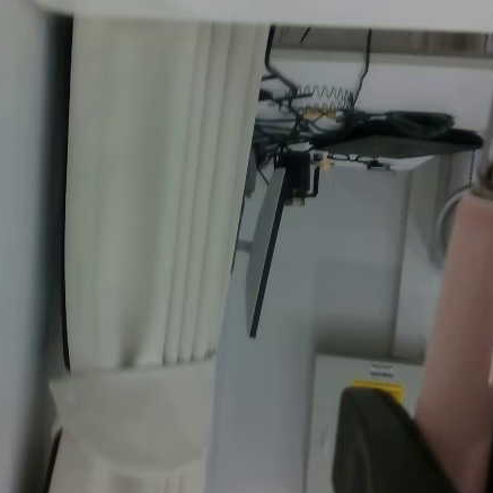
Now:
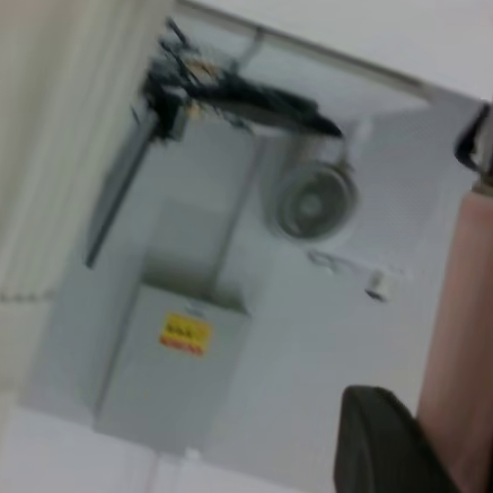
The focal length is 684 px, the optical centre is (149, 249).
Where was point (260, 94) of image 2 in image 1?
[387, 125]
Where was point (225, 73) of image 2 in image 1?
[344, 111]
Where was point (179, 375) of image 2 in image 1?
hidden
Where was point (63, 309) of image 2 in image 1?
[241, 396]
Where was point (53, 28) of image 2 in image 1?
[158, 93]
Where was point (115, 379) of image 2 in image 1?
[313, 461]
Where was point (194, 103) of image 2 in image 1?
[324, 156]
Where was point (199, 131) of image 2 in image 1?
[336, 186]
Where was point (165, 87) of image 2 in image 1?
[289, 146]
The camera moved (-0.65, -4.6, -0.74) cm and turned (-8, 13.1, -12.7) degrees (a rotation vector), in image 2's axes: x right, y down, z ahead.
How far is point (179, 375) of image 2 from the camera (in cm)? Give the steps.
Match in image 1: hidden, so can't triangulate
Depth by eye ≈ 248.6 cm
